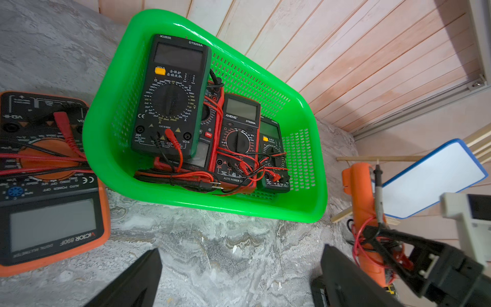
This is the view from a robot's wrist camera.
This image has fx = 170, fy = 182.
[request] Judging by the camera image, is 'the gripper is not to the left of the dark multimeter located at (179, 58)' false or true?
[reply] True.
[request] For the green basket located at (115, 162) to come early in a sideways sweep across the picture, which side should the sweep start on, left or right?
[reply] Left.
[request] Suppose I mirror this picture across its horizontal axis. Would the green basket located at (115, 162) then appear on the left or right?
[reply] Left.
